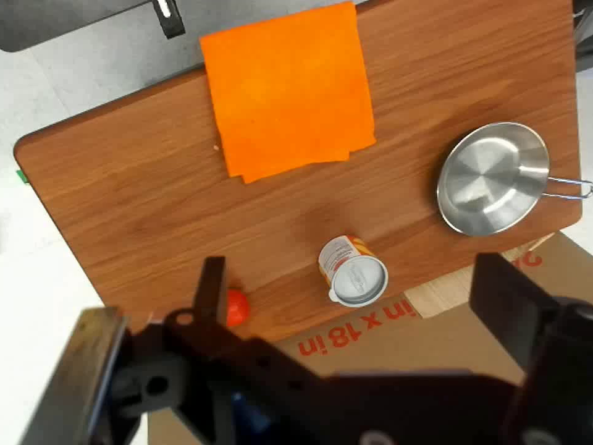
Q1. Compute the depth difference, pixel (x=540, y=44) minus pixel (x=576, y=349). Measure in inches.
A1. 16.4 in

